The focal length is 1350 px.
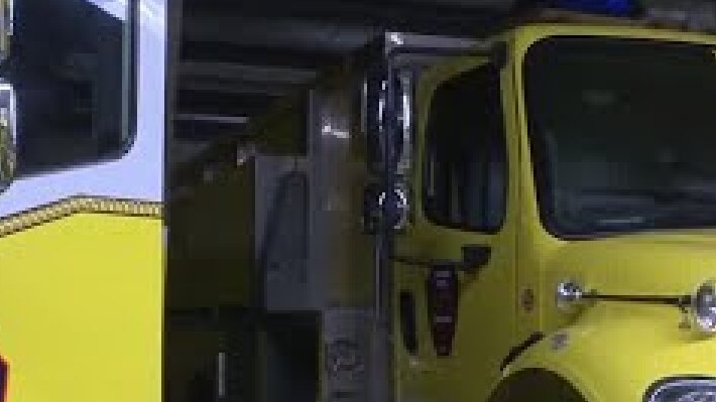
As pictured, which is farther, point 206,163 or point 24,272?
point 206,163

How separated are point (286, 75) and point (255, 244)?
10214 mm

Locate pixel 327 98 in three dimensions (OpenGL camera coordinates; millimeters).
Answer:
(-147, 491, -6504)

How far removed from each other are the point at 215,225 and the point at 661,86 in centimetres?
355

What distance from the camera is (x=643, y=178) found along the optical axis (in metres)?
4.88

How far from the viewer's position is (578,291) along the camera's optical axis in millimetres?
4456

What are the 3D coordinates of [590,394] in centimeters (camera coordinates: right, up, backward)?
(64, -54, -372)

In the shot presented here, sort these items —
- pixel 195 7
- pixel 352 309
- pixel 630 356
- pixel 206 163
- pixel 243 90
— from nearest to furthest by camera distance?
pixel 630 356
pixel 352 309
pixel 206 163
pixel 195 7
pixel 243 90

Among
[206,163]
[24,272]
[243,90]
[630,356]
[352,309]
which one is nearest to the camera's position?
[24,272]

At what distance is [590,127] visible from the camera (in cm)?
497

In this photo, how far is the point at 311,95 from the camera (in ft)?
21.9

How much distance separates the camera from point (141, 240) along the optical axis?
10.3ft

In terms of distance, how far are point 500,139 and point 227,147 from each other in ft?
12.0

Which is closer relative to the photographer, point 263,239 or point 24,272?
point 24,272

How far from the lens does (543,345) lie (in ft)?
13.6

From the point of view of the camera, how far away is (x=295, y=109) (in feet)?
22.9

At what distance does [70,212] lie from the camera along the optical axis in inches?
119

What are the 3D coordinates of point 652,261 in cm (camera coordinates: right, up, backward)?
(92, -19, -421)

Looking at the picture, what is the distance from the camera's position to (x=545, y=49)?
16.8ft

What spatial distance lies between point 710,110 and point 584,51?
1.73 feet

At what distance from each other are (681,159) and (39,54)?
267 centimetres

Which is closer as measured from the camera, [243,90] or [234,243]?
[234,243]

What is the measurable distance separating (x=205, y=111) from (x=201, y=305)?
11.6m
